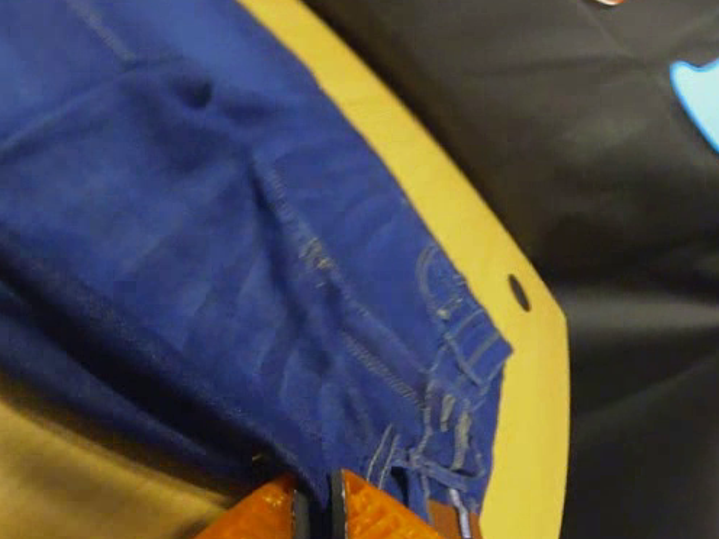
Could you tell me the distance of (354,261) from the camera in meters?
0.287

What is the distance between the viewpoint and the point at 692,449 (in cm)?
61.4

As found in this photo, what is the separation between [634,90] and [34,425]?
0.714 metres

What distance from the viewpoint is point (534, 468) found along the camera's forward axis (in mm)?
365

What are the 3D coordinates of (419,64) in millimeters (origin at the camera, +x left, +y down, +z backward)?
(-89, -326, -589)

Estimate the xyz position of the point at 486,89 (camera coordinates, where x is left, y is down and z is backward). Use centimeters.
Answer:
(-17.9, -28.3, -58.1)

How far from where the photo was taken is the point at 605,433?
0.791 metres

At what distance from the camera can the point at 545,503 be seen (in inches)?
13.80

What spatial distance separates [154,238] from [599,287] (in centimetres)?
74.7

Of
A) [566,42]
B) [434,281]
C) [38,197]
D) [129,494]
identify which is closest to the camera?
[129,494]

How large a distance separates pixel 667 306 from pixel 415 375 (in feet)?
2.266

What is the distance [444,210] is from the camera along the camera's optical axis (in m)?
0.492

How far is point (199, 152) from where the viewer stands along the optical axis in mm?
221

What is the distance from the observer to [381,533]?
0.096 m

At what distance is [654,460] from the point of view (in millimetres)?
661

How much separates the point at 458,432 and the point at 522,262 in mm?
454

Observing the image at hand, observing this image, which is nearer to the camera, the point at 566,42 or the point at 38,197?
the point at 38,197

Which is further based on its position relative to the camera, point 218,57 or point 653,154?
point 653,154

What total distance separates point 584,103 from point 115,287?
625mm

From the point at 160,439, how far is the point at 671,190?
73.0 centimetres

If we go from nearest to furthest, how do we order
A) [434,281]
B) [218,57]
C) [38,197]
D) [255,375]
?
[38,197] < [255,375] < [218,57] < [434,281]

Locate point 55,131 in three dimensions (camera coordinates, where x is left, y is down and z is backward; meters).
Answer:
(0.125, -0.067, -0.155)

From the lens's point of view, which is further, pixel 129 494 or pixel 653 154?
pixel 653 154
